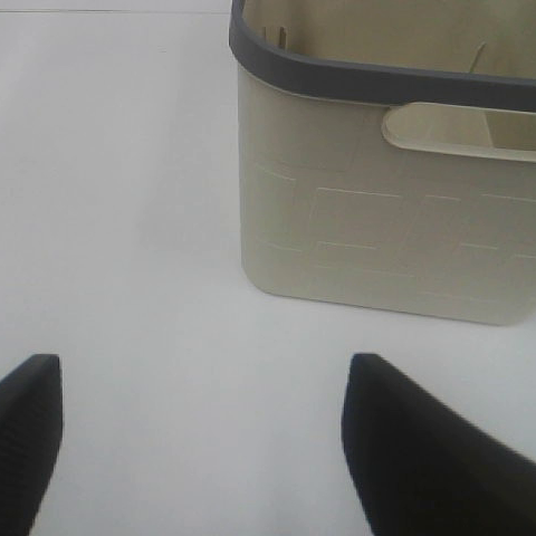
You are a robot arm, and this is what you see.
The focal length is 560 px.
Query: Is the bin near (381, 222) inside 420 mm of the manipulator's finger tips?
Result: Yes.
